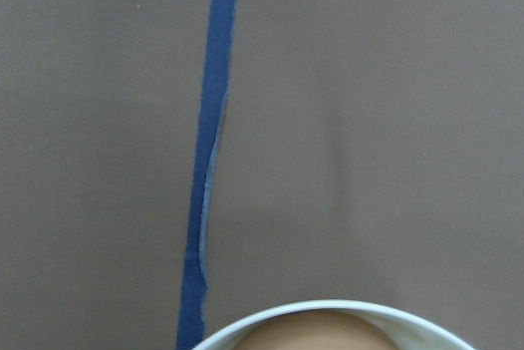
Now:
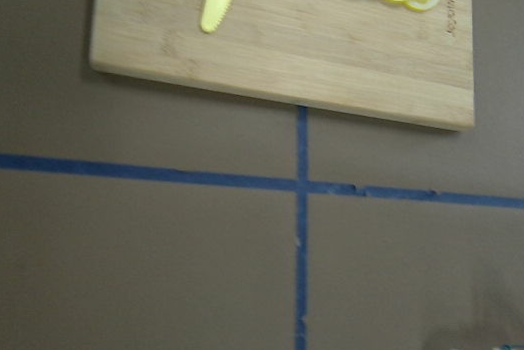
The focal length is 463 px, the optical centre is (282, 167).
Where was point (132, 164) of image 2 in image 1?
out of view
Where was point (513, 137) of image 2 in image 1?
out of view
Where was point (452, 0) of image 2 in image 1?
out of view
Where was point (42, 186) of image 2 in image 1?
out of view
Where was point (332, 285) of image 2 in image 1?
out of view
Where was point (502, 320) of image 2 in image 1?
out of view
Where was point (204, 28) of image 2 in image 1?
out of view
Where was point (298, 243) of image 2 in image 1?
out of view
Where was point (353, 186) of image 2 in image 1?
out of view
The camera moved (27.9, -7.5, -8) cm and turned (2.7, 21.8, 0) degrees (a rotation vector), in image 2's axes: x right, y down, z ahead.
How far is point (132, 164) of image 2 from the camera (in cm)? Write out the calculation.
In image 1: out of view, so can't triangulate
Depth ≈ 34.0 cm
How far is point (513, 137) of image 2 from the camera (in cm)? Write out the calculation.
In image 1: out of view, so can't triangulate
Depth ≈ 47.4 cm
